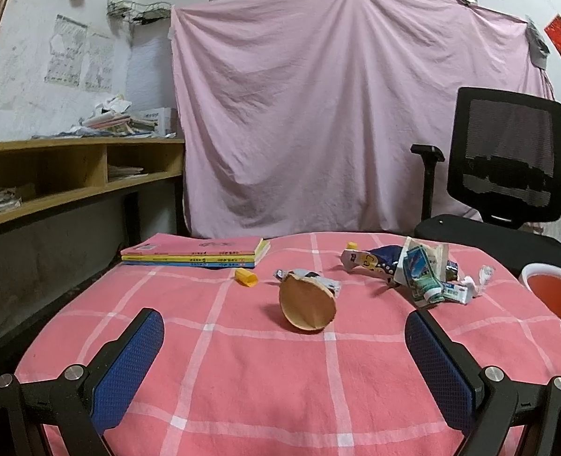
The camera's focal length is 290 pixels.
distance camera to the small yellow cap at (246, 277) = 31.6 cm
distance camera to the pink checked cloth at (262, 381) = 18.3 cm
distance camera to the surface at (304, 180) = 117.3 cm
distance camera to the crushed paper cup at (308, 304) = 23.5 cm
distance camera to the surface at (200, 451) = 12.4 cm
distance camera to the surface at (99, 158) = 65.7 cm
